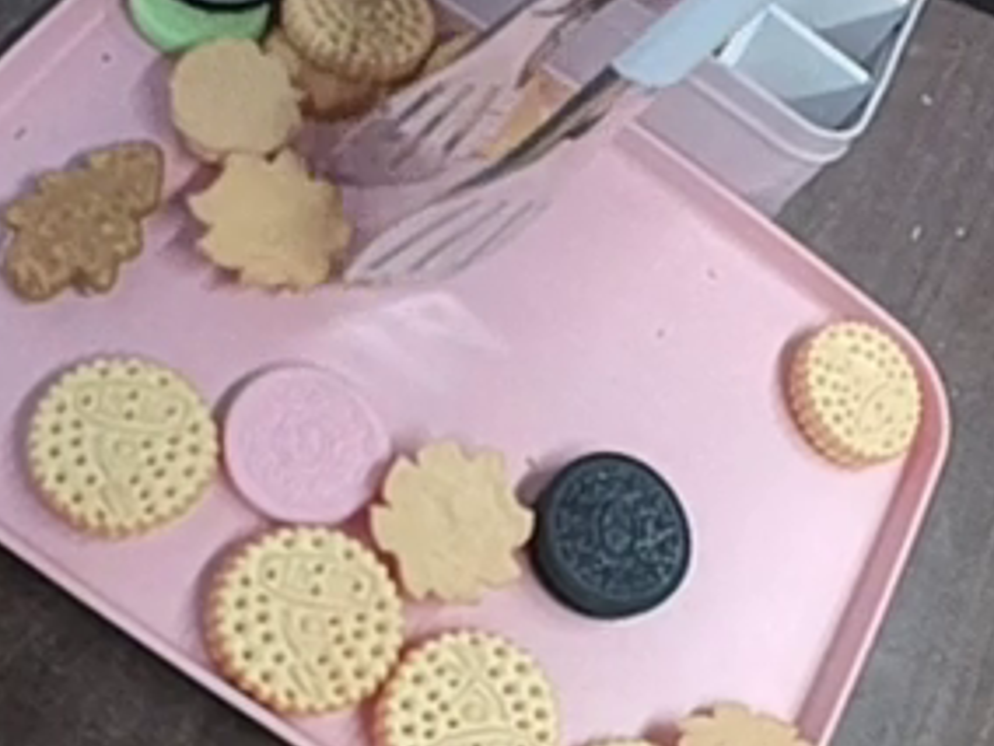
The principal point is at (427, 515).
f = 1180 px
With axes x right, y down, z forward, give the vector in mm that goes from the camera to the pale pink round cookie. (-33, -21, 309)
